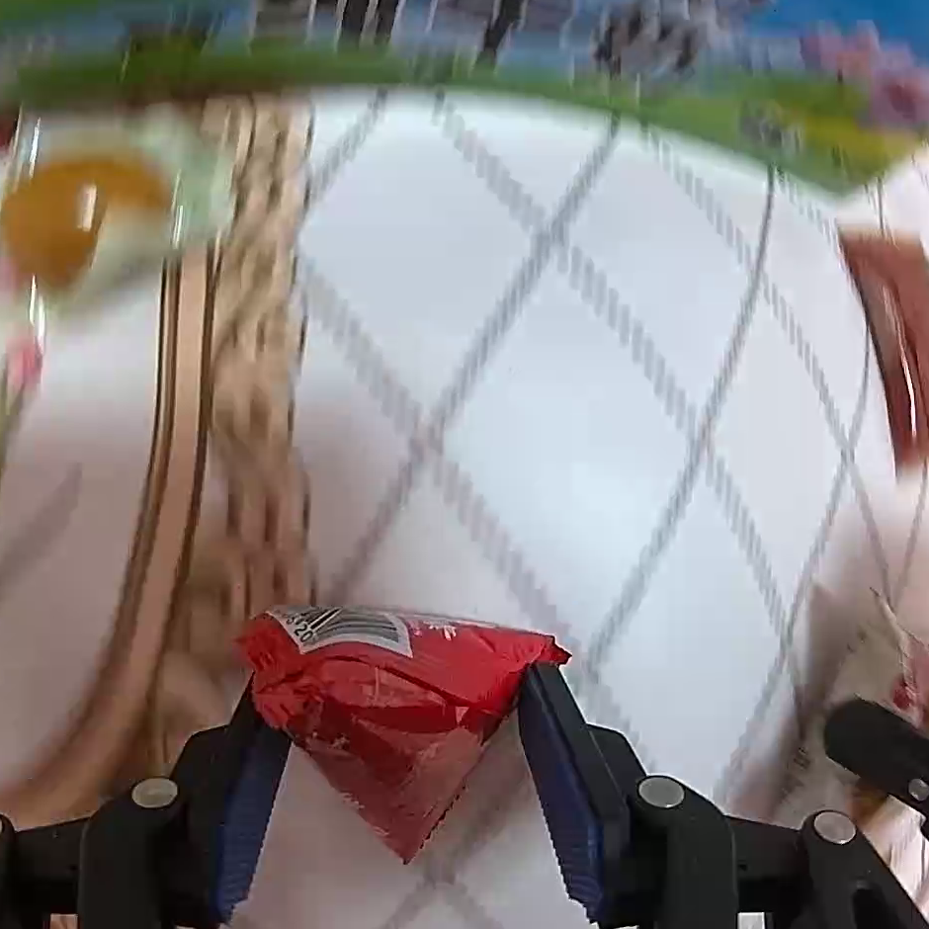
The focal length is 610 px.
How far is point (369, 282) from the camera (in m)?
0.145
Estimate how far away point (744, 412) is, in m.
0.157
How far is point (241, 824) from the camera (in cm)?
7.6
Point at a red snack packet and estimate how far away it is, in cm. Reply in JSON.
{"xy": [395, 704], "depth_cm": 9.6}
